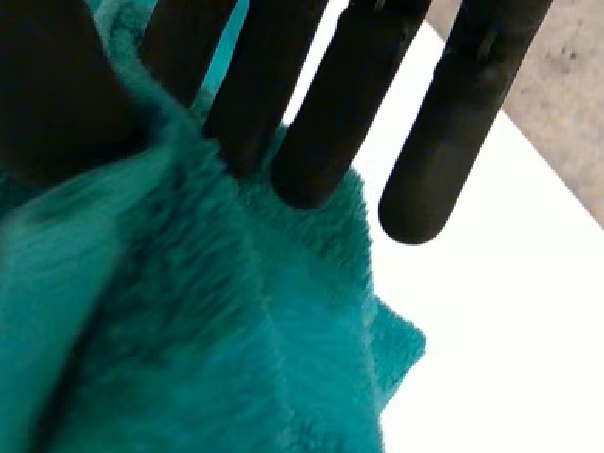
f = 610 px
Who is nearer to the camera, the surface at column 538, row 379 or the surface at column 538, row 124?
surface at column 538, row 379

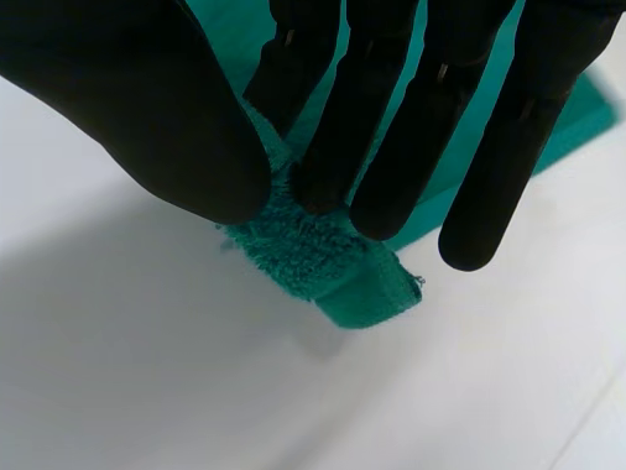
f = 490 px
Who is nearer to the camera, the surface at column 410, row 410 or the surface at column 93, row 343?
surface at column 93, row 343

